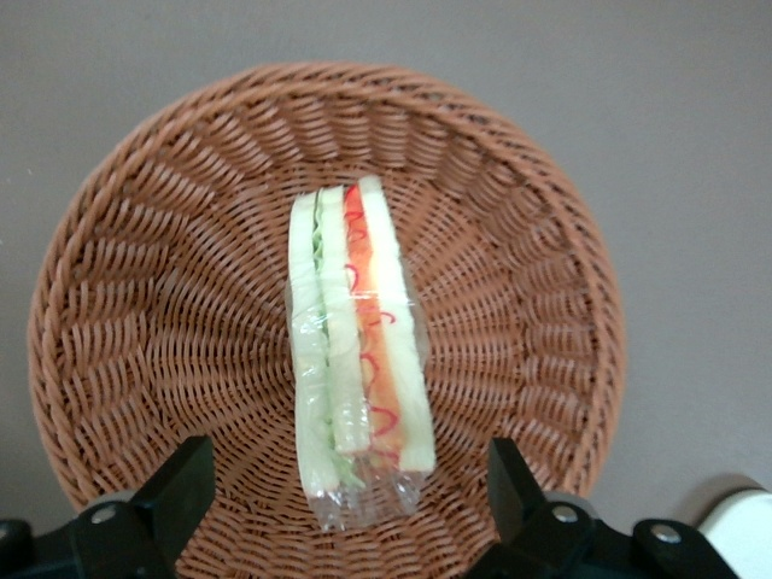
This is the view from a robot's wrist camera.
Operator: Is the offset between the sandwich and the gripper's pointing line at most 4.8 cm?
(A) Yes
(B) No
Robot: (A)
Operator: Identify the direction, left or right, in which the basket at column 145, row 303 must move to be horizontally centred in the picture.
(A) right
(B) left
Robot: (A)
Operator: The basket at column 145, row 303 is staying where it is; to get the sandwich there, must it go farther from the camera or closer to it?
(A) farther
(B) closer
Robot: (A)
